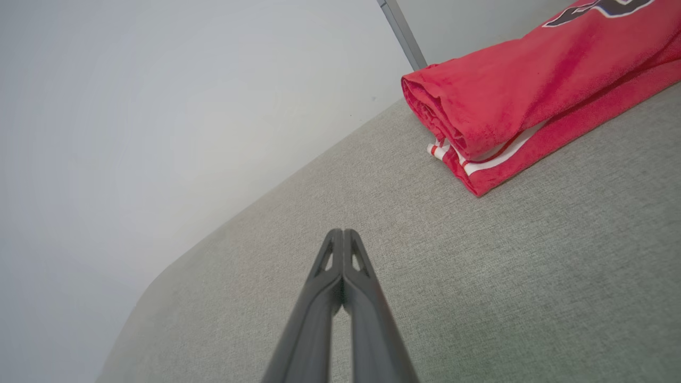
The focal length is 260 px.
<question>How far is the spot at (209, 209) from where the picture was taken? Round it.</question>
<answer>Roughly 25 inches.</answer>
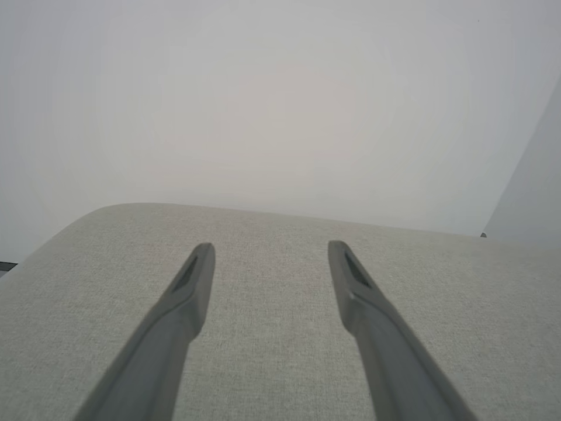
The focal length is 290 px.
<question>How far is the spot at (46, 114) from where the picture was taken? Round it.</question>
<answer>Roughly 24 inches.</answer>
